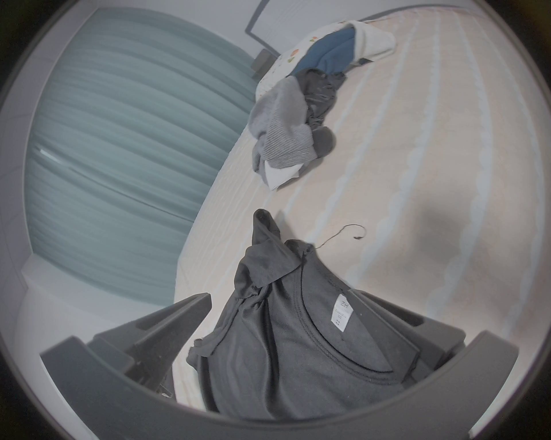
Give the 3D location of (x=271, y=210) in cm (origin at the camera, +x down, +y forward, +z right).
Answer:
(-1.9, 28.7, -0.6)

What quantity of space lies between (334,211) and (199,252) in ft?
2.111

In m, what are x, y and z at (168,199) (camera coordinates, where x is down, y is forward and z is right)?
(-0.194, 1.224, -1.020)

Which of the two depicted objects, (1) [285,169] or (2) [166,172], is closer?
(1) [285,169]

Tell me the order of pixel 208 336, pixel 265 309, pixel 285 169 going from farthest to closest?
1. pixel 208 336
2. pixel 285 169
3. pixel 265 309

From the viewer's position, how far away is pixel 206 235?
0.631m

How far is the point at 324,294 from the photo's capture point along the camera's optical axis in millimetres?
147

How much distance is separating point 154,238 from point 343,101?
6.036 feet

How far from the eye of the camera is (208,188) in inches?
53.05

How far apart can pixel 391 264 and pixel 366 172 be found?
11.1cm

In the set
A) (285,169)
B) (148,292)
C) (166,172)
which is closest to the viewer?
(285,169)

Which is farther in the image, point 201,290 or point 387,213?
point 201,290

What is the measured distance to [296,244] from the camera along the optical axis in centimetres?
19.8

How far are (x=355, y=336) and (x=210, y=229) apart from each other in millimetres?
610

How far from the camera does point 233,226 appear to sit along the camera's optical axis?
411 millimetres

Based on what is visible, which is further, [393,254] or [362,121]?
[362,121]

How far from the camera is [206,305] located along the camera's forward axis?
0.272ft

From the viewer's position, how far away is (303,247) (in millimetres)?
188

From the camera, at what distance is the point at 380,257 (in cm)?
12.1

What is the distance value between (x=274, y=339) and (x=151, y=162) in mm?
1532

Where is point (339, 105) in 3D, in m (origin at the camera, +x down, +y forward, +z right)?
(-0.235, 0.241, 0.132)

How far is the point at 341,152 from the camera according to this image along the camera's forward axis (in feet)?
0.669

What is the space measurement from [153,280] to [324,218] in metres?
2.261
